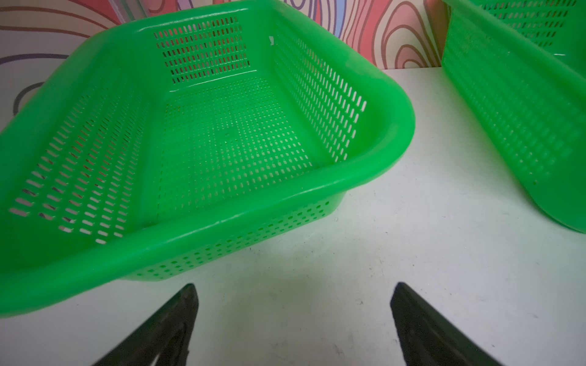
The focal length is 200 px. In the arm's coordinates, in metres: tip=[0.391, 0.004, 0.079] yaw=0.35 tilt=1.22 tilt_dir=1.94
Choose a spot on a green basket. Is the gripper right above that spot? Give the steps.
Green basket: pixel (202, 131)
Spot straight below the gripper: (299, 325)
Offset right in the image ~ -0.126 m
Offset up in the image ~ 0.206 m
Image right, in the arm's axes = (cos(yaw), sin(yaw)) = (cos(0.35), sin(0.35)) = (0.939, 0.343)
Image up, in the arm's axes = (-sin(yaw), cos(yaw)) = (-0.343, 0.939)
Move = offset right * image right + offset up * image up = -0.126 * (0.939, 0.343) + 0.206 * (-0.343, 0.939) = (-0.189, 0.150) m
New position = tip + move = (0.391, 0.004) + (-0.189, 0.150) = (0.202, 0.154) m
Length of the move = sqrt((-0.189)**2 + 0.150**2) = 0.241 m
Lined up (within 0.02 m)? 0.241 >= 0.02, so no
